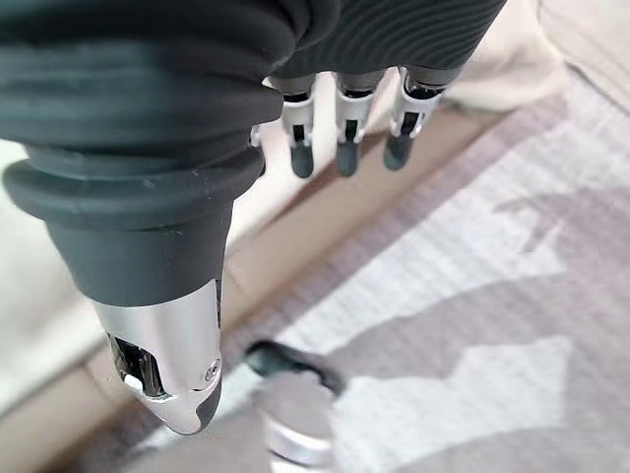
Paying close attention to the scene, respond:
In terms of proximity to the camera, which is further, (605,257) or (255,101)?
(605,257)

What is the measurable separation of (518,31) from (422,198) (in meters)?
0.329

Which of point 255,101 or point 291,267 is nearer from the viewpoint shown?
point 255,101

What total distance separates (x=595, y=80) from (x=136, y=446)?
128.3 centimetres

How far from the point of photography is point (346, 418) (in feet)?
1.855

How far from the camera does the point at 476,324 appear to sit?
610 mm

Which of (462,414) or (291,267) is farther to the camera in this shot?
(462,414)

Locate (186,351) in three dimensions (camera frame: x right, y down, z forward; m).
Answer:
(-0.027, 0.023, 0.072)

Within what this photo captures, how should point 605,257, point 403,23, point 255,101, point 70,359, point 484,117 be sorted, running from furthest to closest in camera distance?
1. point 605,257
2. point 484,117
3. point 70,359
4. point 403,23
5. point 255,101

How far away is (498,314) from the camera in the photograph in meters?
0.615

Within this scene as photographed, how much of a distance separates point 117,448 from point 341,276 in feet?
1.735

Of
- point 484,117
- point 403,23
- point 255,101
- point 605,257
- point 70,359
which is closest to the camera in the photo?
point 255,101

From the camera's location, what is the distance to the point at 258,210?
390 mm

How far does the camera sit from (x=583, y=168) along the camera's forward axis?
0.696 meters

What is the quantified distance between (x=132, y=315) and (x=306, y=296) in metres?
0.589

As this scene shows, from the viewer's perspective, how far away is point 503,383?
0.571 meters

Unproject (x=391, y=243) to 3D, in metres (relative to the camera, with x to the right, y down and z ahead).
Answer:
(0.191, -0.016, 0.668)

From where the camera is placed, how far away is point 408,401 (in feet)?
1.871

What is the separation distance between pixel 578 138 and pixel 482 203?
28.3 cm

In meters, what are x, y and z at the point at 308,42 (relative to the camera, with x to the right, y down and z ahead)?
(0.001, -0.051, 0.077)

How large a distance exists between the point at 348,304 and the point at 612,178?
0.647 m

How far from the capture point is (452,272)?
0.647 meters

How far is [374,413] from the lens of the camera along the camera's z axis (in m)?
0.566
